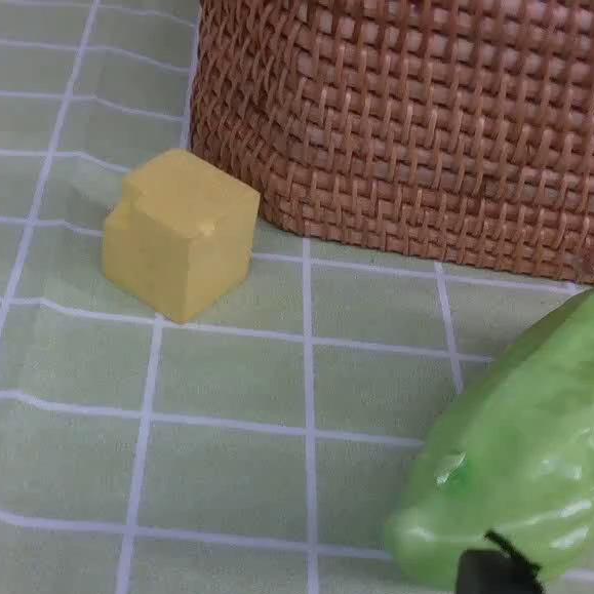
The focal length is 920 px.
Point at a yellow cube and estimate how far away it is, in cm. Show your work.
Position in the image: (180, 224)
Endpoints: (143, 301), (218, 170)
Size in the image = sqrt((218 - 143)^2 + (301 - 170)^2) = 151 px
True size: about 4.7 cm
Depth = focal length * true size / size in the image = 920 * 4.7 / 151 = 28.6 cm
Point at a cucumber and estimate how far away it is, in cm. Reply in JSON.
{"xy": [553, 437], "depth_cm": 22.0}
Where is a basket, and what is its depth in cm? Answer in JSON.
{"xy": [581, 140], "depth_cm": 29.1}
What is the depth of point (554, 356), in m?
0.237
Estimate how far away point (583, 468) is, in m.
0.219
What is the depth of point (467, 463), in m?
0.216
